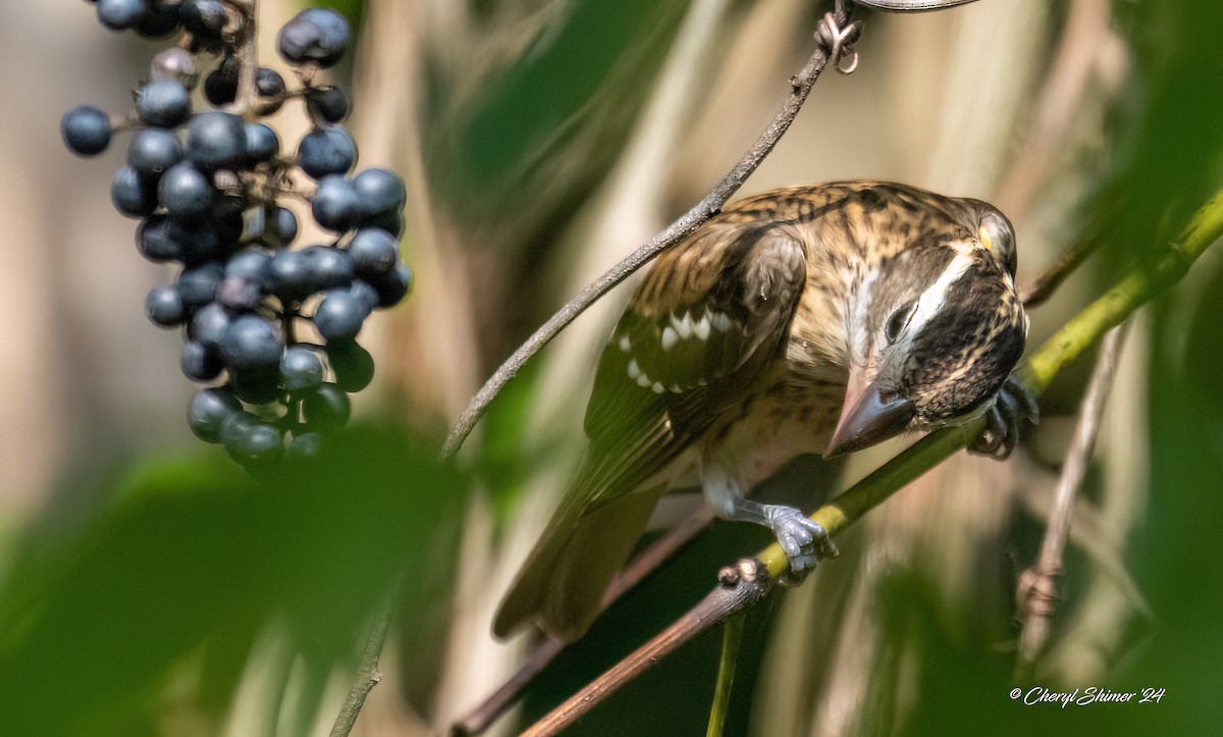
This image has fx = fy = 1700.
Measured across, the bird near column 783, row 371 comes to eight centimetres.
